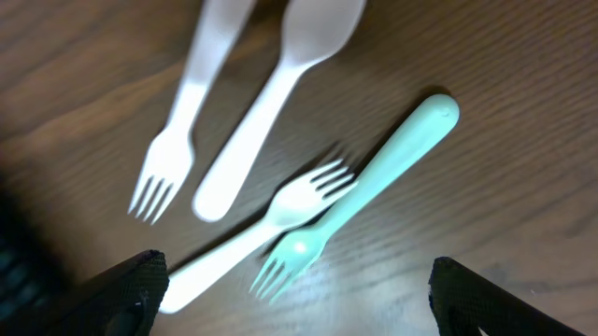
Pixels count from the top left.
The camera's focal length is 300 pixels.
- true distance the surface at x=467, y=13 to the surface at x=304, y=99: 9 cm
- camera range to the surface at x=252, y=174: 18 cm
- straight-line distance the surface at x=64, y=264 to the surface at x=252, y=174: 15 cm
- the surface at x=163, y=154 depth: 18 cm
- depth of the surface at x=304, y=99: 17 cm
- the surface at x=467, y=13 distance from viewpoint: 15 cm
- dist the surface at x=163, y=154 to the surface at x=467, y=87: 18 cm
